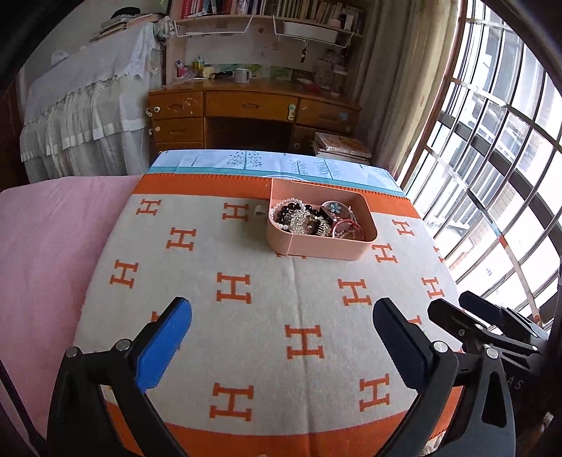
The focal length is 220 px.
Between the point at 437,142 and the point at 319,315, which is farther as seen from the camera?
the point at 437,142

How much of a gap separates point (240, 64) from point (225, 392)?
1.724m

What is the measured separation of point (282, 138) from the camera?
1.398m

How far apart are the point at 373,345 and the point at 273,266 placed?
0.600 feet

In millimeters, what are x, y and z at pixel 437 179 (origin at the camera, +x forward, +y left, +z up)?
(767, -718, 271)

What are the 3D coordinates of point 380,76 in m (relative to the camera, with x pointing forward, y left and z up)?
(0.795, -0.525, 0.842)

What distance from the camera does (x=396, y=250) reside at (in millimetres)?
369

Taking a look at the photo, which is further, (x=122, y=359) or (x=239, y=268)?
(x=239, y=268)

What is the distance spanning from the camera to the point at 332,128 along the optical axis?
41.88 inches

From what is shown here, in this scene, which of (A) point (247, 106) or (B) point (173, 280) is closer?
(B) point (173, 280)

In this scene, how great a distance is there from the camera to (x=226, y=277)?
290 millimetres

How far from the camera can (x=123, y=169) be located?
1061 mm

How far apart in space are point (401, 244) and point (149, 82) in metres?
1.496

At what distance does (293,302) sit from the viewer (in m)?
0.279

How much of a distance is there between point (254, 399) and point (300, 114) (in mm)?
1178

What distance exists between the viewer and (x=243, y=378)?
20.5 cm

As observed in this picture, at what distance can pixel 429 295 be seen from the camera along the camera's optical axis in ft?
1.009

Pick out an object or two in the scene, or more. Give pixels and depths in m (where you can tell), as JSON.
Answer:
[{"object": "pink box", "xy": [318, 248], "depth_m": 0.316}, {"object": "pink sheet", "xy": [53, 239]}, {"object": "wooden desk", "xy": [246, 105], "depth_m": 0.970}, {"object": "blanket", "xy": [246, 281], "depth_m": 0.290}]
